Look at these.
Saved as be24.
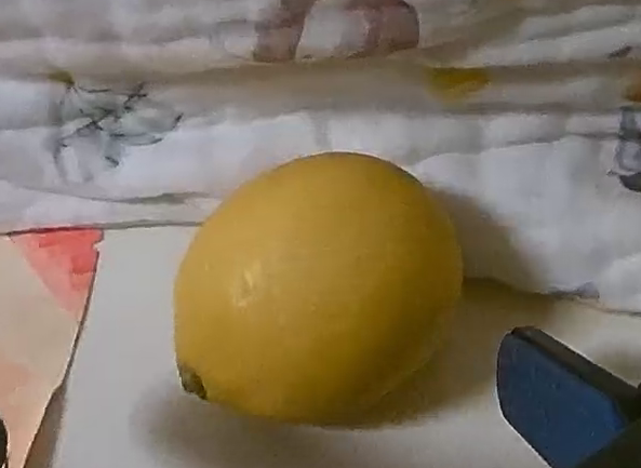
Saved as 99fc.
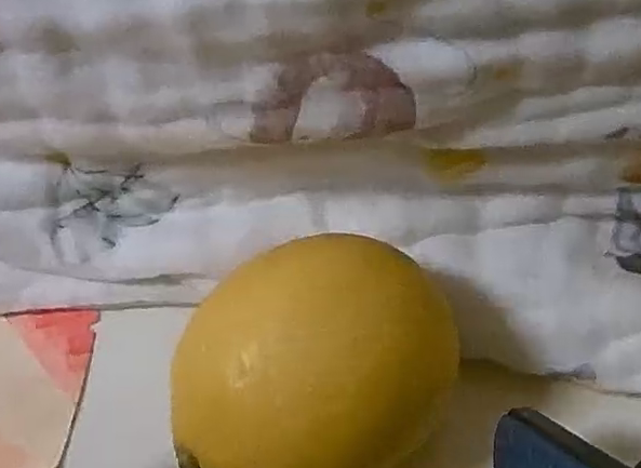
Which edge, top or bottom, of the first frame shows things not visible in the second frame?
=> bottom
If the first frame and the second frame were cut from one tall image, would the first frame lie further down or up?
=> down
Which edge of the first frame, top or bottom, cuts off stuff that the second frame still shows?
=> top
